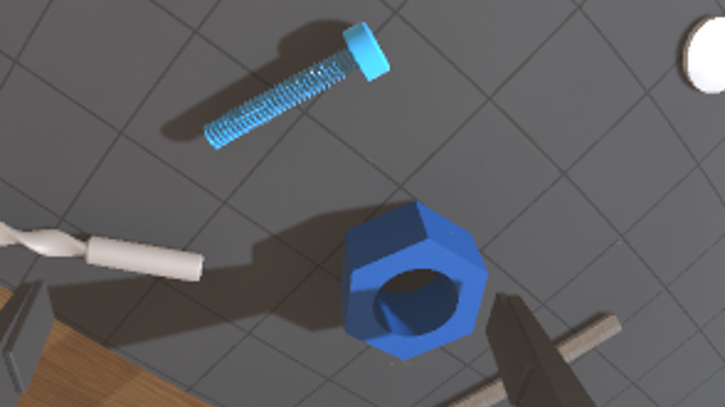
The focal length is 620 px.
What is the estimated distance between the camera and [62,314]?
0.515 ft

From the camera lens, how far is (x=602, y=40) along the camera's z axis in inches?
5.29

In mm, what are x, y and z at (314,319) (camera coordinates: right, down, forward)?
(-13, 31, 166)

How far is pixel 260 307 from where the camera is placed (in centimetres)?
16.2

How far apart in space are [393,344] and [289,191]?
4.5 cm

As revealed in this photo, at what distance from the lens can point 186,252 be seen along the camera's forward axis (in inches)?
5.82

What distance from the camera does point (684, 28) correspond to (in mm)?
134

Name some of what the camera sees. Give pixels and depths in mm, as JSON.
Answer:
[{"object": "coin", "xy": [713, 53], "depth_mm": 136}, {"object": "nut", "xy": [413, 309], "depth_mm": 159}, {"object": "bolt", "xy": [302, 85], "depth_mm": 125}]

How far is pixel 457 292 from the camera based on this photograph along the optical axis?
0.146 m

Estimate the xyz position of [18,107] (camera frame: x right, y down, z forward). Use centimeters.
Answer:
(-7.8, -2.3, 12.6)

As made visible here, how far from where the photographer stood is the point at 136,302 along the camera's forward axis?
157 mm

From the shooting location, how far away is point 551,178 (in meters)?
0.152
